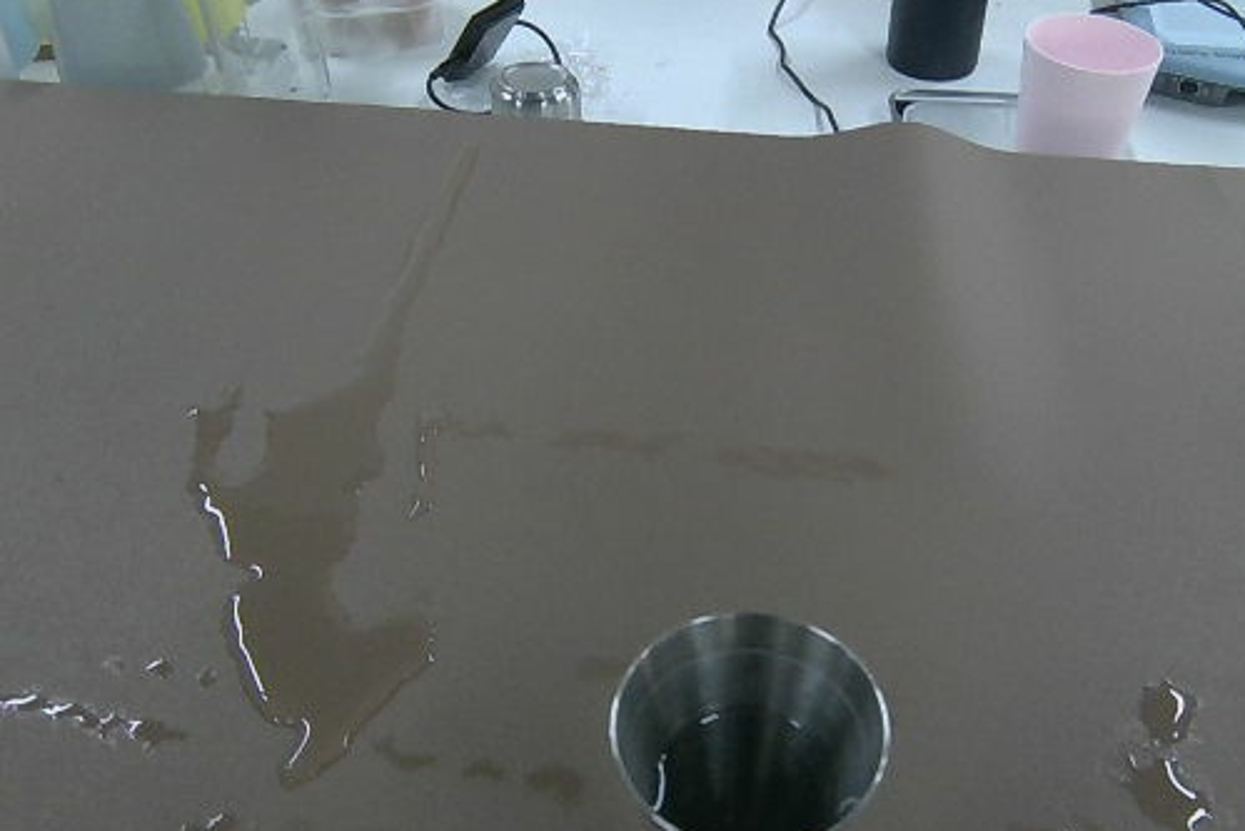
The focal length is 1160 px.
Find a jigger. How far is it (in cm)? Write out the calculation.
Location: (749, 727)
Edges: (649, 817), (878, 690)
Apparent size = sqrt((878 - 649)^2 + (817 - 690)^2) = 262 px
Physical size ≈ 5.0 cm
Depth = focal length * physical size / apparent size = 1160 * 5.0 / 262 = 22.1 cm
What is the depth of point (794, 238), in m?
0.519
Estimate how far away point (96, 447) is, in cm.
40.5
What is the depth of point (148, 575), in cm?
36.3
